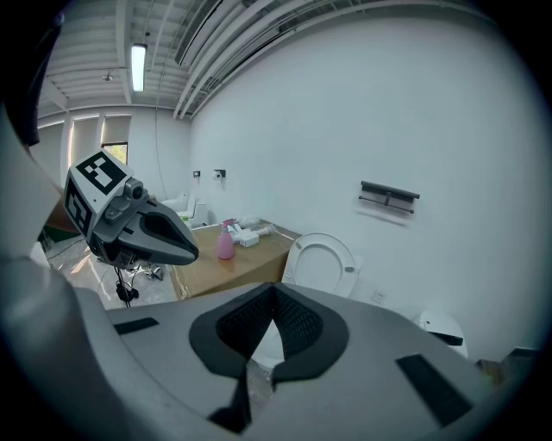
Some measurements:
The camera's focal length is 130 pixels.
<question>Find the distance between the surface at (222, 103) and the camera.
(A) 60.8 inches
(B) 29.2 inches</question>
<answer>A</answer>
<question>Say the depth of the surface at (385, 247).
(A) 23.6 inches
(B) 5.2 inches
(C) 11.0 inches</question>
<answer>A</answer>
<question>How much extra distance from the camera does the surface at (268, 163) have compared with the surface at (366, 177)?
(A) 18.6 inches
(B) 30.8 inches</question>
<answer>A</answer>
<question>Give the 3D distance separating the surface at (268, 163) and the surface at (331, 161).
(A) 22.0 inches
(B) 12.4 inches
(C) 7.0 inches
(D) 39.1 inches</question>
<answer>A</answer>
